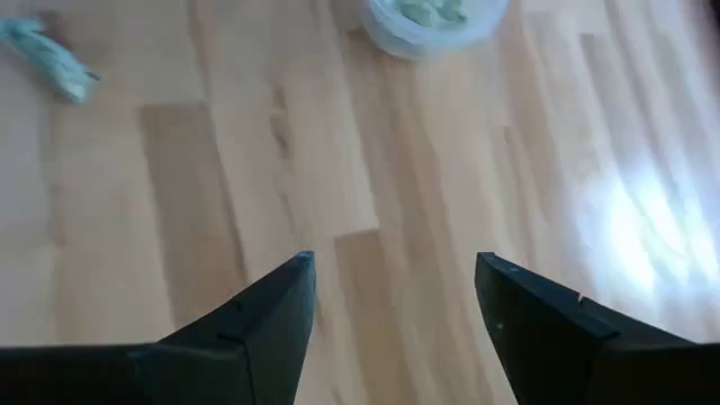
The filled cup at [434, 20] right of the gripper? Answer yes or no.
Yes.
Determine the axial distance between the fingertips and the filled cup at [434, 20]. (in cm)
Roughly 16.1 cm ahead of the tips.
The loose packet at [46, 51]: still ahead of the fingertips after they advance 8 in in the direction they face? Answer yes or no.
No.
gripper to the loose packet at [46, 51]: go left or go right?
The answer is left.
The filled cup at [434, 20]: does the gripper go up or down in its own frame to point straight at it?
Shift up.
